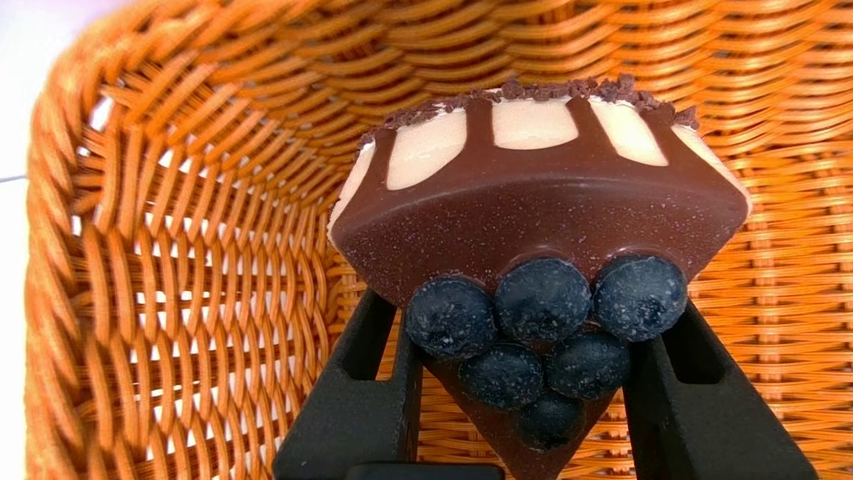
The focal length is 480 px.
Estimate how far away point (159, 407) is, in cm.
12.7
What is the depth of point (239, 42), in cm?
11.2
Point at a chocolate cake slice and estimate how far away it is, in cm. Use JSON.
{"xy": [542, 203], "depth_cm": 7.2}
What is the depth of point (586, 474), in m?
0.155
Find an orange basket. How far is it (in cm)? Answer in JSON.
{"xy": [215, 95], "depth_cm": 12.5}
